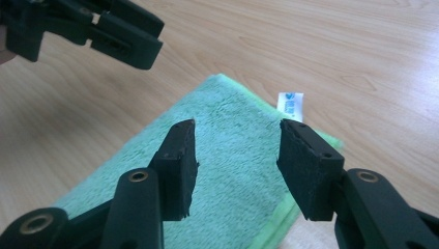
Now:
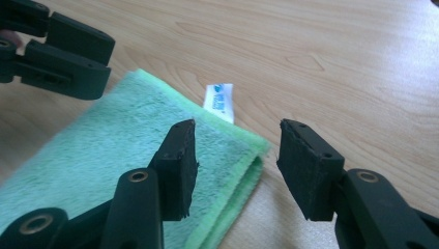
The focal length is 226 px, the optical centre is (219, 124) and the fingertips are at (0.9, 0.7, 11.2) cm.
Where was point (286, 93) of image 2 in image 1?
[343, 106]
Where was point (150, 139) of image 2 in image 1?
[234, 131]
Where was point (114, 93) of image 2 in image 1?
[200, 91]
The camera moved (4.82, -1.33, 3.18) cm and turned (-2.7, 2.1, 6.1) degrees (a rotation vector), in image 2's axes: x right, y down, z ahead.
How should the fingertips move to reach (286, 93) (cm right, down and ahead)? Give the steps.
Match in image 1: (343, 106)
Lens distortion: small
With the camera's turn undone = (343, 106) rotated by (2.7, -2.1, -6.1) degrees = (330, 83)
Shift in x = 330 - 286 = 44 px
Pixels from centre = 330 - 219 = 111 px
Depth = (focal length × move right - pixels from centre × move ahead) / shift = (226 × 4.82 - 111 × 3.18) / 44 = (1089.32 - 352.98) / 44 = 736.34 / 44 = 16.7 cm
Right of the camera = (x - centre x) × depth / focal length = (286 - 219) × 16.7 / 226 = 5.0 cm
Down from the camera = (y - centre y) × depth / focal length = (93 - 124) × 16.7 / 226 = -2.3 cm
From the fingertips = (right, down, depth) - fingertips = (5.0, -2.3, 16.7) - (0.9, 0.7, 11.2) = (4.1, -3.0, 5.5) cm
Would closing now pinch that exact spot? no
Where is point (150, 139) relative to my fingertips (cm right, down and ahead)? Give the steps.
Match in image 1: (234, 131)
Lens distortion: small
With the camera's turn undone = (234, 131) rotated by (2.7, -2.1, -6.1) degrees = (226, 119)
Shift in x = 226 - 150 = 76 px
Pixels from centre = 226 - 219 = 7 px
Depth = (focal length × move right - pixels from centre × move ahead) / shift = (226 × 4.82 - 7 × 3.18) / 76 = (1089.32 - 22.26) / 76 = 1067.06 / 76 = 14.0 cm
Right of the camera = (x - centre x) × depth / focal length = (150 - 219) × 14.0 / 226 = -4.3 cm
Down from the camera = (y - centre y) × depth / focal length = (139 - 124) × 14.0 / 226 = 0.9 cm
From the fingertips = (right, down, depth) - fingertips = (-4.3, 0.9, 14.0) - (0.9, 0.7, 11.2) = (-5.2, 0.2, 2.8) cm
Would closing now pinch that exact spot? no
